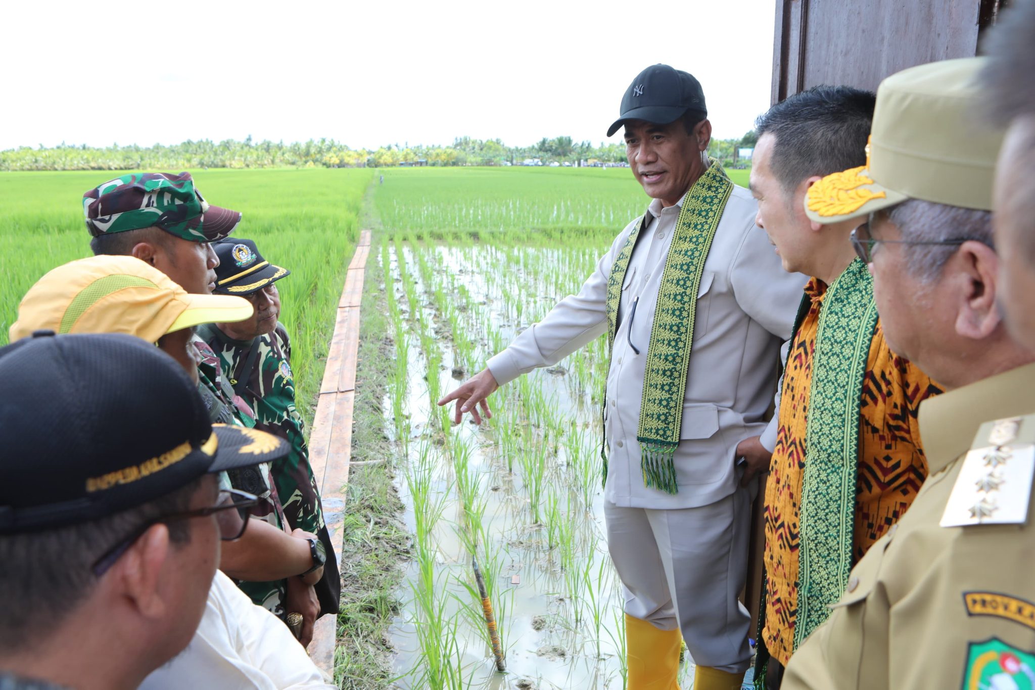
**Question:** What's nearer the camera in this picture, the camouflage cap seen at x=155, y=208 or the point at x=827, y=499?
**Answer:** The point at x=827, y=499

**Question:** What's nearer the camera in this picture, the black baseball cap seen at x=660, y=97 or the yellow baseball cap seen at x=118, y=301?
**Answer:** The yellow baseball cap

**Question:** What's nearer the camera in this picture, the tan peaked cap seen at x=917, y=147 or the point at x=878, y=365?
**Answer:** The tan peaked cap seen at x=917, y=147

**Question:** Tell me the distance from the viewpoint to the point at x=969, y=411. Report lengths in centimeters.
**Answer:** 73.9 centimeters

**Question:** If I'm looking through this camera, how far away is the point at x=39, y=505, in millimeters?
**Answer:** 681 millimeters

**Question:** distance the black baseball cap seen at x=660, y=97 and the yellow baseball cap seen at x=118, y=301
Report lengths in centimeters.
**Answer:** 96.7 centimeters

